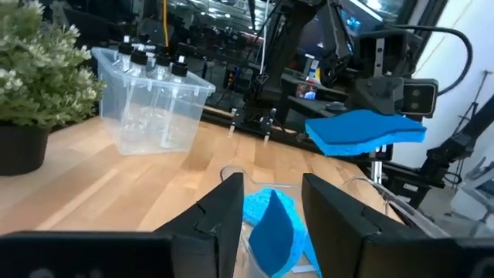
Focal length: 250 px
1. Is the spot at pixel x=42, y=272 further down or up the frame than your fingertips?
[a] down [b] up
a
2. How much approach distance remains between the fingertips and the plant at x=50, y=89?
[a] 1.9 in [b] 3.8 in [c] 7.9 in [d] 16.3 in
c
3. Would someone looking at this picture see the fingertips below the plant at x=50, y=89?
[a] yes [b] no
a
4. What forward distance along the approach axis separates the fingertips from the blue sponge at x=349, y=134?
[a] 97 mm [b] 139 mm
b
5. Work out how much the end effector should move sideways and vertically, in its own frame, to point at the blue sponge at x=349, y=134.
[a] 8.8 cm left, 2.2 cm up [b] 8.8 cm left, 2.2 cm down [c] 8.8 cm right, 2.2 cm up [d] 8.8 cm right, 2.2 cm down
d
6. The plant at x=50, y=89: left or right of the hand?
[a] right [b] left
b
